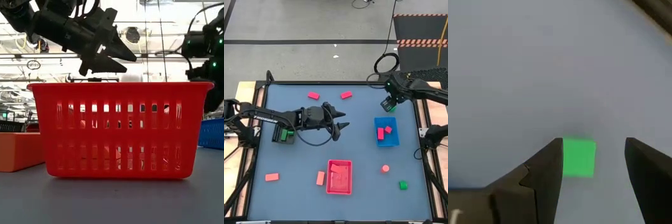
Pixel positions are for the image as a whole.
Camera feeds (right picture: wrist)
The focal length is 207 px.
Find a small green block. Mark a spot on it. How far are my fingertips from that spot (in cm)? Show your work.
Where the fingertips would meet: at (594, 145), depth ≈ 10.9 cm
Small green block: at (578, 156), depth ≈ 15.4 cm
Forward = object depth - fingertip depth = 15.4 - 10.9 = 4.5 cm
Right of the fingertips ≈ -0.7 cm
Down from the fingertips ≈ 1.6 cm
Straight-line distance = sqrt(forward^2 + right^2 + down^2) = sqrt(4.5^2 + (-0.7)^2 + 1.6^2) = 4.8 cm
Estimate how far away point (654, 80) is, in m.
0.20
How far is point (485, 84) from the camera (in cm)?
17.5
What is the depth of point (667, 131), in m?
0.20
